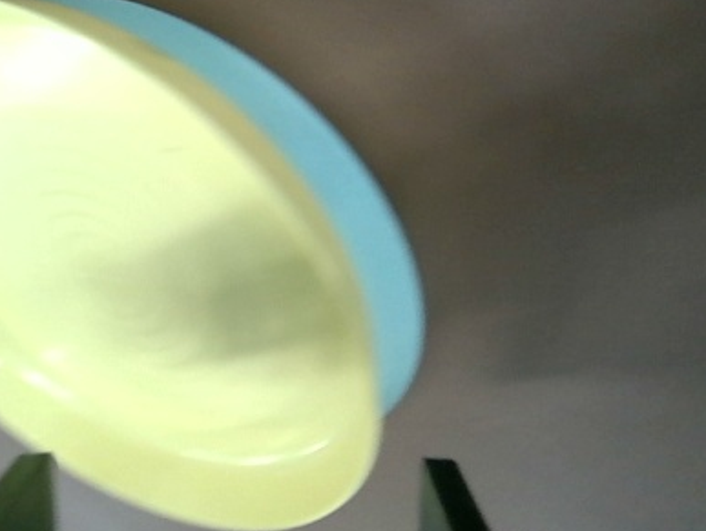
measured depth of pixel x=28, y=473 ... 13.8 cm
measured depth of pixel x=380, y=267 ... 17.8 cm
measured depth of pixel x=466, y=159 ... 16.9 cm
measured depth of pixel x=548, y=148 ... 15.9 cm
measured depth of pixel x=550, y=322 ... 19.0 cm
